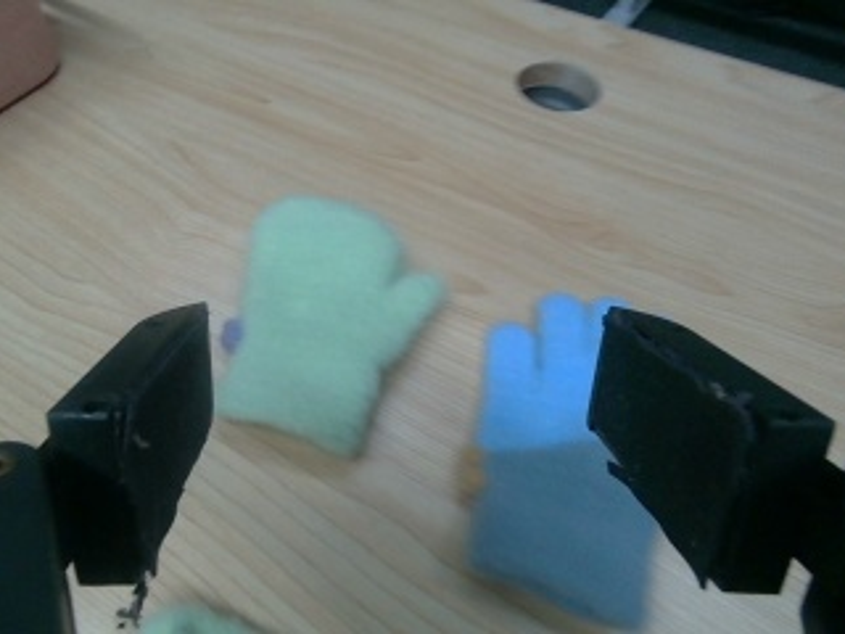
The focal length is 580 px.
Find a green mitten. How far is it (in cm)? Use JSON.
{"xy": [336, 310], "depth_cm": 23.1}
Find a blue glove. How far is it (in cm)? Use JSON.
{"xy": [561, 529], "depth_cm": 18.6}
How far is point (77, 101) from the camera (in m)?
0.340
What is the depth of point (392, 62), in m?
0.360
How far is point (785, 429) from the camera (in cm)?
6.4
